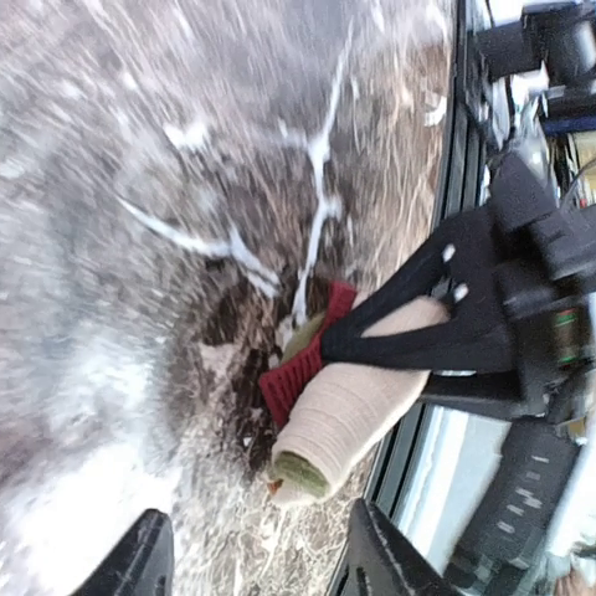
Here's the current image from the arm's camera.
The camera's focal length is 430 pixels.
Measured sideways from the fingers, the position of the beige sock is 3.2 cm to the right.
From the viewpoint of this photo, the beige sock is 14.5 cm away.
